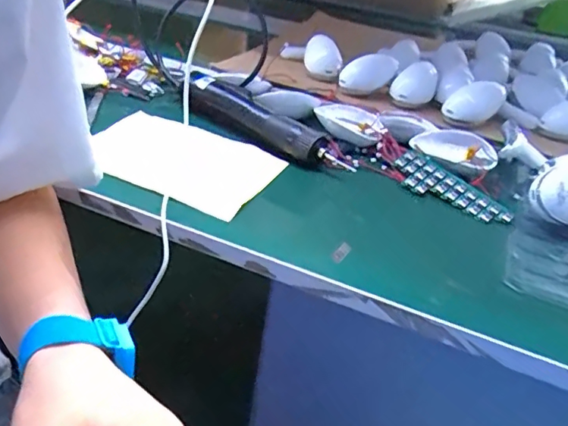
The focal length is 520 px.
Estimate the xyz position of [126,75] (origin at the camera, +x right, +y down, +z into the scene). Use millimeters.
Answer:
(-193, -168, 624)

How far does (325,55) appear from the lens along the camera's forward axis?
69.3 cm

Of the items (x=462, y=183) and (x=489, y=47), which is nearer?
(x=462, y=183)

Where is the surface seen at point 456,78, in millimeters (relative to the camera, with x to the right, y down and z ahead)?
(209, -164, 643)

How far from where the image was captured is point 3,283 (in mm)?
336

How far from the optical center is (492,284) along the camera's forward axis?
0.401 meters

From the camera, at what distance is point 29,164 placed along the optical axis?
34.6 cm

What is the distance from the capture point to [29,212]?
36.3 centimetres

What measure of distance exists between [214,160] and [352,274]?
0.782 feet

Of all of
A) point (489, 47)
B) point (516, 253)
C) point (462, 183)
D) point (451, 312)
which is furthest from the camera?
point (489, 47)

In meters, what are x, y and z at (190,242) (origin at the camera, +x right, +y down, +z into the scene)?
(-0.077, 0.025, 0.422)

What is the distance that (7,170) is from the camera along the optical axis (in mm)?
340

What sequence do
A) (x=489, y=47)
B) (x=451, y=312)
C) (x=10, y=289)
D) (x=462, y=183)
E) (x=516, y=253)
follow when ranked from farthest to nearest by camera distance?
(x=489, y=47), (x=462, y=183), (x=516, y=253), (x=451, y=312), (x=10, y=289)

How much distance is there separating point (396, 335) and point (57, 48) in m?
0.309

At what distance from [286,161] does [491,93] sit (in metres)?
0.242

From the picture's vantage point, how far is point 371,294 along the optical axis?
37.5 centimetres

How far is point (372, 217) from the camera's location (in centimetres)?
46.6

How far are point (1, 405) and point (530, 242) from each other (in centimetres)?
44.9

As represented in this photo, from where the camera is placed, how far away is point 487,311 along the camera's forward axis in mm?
374

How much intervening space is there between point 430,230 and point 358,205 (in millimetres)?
66

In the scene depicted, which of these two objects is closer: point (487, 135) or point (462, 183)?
point (462, 183)

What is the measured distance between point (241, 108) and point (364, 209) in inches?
6.97

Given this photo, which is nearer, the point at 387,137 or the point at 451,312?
the point at 451,312
